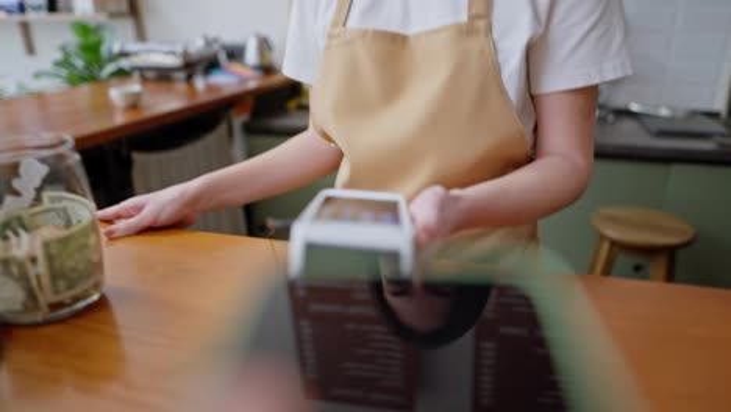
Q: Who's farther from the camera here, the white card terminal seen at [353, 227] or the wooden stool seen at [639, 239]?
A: The wooden stool
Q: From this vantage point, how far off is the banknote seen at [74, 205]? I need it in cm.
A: 89 cm
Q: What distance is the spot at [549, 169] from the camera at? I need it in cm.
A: 95 cm
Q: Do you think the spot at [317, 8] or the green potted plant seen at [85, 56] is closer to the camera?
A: The spot at [317, 8]
